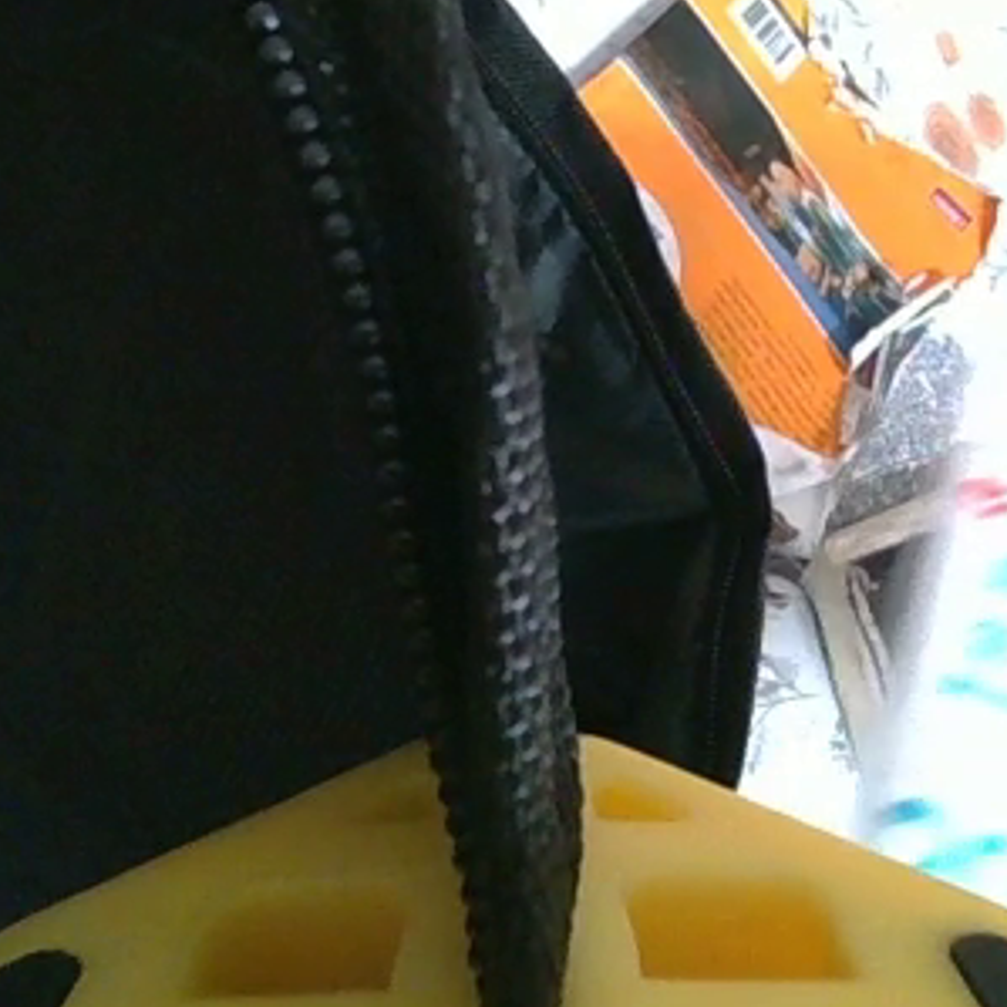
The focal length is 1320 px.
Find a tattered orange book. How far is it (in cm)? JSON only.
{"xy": [803, 223], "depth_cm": 47.7}
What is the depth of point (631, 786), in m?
0.081
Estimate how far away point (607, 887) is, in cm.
6.9
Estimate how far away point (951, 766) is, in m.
0.262
